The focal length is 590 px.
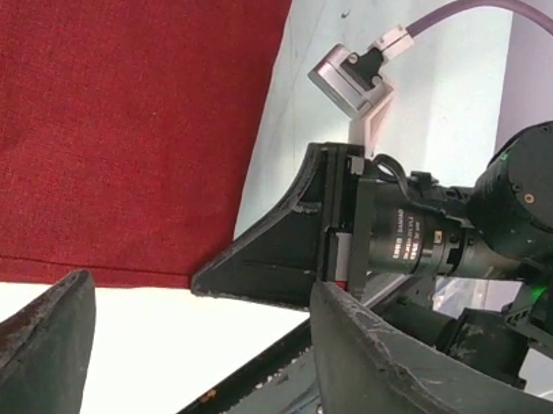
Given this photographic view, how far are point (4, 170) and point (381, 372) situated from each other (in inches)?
8.87

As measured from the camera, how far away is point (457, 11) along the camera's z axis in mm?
601

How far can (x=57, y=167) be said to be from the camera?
0.923 feet

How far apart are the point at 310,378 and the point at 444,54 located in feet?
1.13

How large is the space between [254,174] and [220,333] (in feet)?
0.39

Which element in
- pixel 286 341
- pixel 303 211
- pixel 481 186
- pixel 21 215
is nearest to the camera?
pixel 21 215

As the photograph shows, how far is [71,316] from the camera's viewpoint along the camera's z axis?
0.12m

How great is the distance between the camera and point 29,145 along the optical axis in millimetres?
267

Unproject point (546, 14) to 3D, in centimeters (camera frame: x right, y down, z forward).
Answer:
(32.0, -23.0, 74.3)

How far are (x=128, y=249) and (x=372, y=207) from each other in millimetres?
141

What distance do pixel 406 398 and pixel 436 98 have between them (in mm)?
576

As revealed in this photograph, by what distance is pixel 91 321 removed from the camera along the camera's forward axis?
0.459ft

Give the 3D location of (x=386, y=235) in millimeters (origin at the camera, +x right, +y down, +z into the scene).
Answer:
(62, 17, 345)

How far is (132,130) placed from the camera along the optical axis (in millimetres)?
314

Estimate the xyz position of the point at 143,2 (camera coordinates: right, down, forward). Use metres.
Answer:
(-0.069, -0.106, 0.298)

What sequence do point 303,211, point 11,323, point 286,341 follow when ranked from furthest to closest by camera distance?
1. point 286,341
2. point 303,211
3. point 11,323

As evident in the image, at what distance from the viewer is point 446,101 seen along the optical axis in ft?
2.09

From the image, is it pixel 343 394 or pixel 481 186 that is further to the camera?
pixel 481 186

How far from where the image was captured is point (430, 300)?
2.341 ft

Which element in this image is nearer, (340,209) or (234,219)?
(340,209)

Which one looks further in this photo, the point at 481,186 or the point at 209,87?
the point at 209,87

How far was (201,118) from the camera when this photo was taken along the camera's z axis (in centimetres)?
35.4

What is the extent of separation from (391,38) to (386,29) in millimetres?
174
